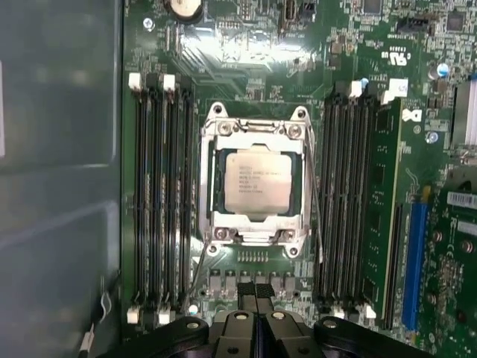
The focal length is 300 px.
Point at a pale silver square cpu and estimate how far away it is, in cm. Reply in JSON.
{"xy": [257, 183], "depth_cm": 19.6}
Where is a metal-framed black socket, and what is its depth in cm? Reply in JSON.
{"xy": [209, 186], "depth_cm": 19.9}
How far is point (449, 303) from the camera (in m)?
0.177
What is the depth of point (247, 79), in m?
0.198
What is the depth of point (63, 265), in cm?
13.9
